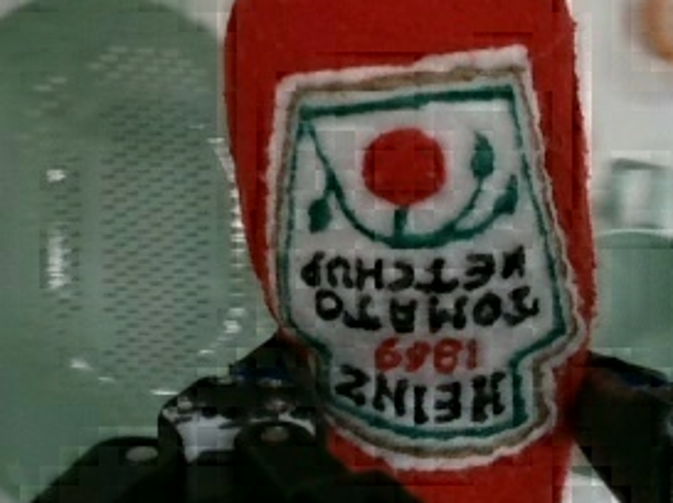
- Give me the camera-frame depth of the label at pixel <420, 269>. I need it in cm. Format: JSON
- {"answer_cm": 12.1}
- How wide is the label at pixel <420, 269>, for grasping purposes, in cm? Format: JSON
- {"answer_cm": 4.7}
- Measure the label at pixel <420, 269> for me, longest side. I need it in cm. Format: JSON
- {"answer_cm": 6.7}
